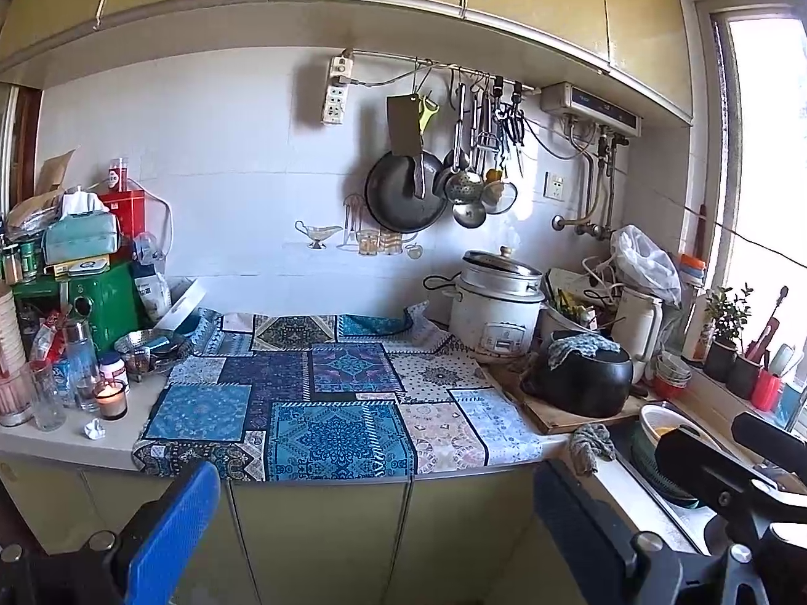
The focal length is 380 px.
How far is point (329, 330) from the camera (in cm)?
108.8
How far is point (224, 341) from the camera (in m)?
0.99
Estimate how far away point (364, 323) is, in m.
1.10
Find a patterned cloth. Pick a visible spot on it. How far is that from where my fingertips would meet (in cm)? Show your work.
Where the fingertips would meet: at (375, 454), depth: about 13.1 cm
Patterned cloth: at (315, 439), depth: about 65.0 cm
Forward = object depth - fingertip depth = 65.0 - 13.1 = 51.9 cm
Right of the fingertips: about -10.7 cm
Down from the fingertips: about 11.3 cm
Total distance = sqrt(forward^2 + right^2 + down^2) = sqrt(51.9^2 + (-10.7)^2 + 11.3^2) = 54.2 cm
